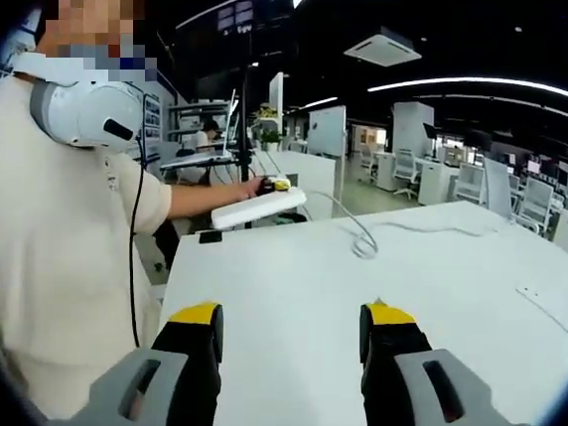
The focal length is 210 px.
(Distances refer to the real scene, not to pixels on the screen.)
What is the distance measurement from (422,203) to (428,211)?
3.116 meters

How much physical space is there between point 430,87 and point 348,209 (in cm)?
390.2

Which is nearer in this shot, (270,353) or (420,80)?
(270,353)

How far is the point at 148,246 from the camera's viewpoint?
1800mm

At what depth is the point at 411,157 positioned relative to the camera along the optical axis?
124.94 inches

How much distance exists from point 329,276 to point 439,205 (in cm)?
67.1

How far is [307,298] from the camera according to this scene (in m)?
0.265

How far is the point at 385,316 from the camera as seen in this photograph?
0.265 feet

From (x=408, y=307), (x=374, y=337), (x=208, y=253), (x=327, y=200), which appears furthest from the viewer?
(x=327, y=200)

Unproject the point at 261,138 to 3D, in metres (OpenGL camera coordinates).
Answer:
(-0.343, 1.125, -3.018)

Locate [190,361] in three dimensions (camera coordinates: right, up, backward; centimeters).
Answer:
(-3.4, -5.4, -5.6)

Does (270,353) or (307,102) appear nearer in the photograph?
(270,353)

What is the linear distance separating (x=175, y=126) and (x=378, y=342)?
18.483 feet

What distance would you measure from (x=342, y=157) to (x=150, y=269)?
2.200m

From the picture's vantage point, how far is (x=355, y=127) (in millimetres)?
4777

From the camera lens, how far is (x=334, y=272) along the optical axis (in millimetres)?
319

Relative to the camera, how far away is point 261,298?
26.4 centimetres

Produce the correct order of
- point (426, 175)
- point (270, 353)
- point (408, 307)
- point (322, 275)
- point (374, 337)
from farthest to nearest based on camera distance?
1. point (426, 175)
2. point (322, 275)
3. point (408, 307)
4. point (270, 353)
5. point (374, 337)

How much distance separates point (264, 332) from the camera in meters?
0.210

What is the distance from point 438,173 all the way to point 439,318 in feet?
11.268

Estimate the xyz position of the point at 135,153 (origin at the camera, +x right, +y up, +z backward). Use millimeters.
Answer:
(-2080, 823, -2302)

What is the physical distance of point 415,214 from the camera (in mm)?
559

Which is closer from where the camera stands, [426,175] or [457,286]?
[457,286]
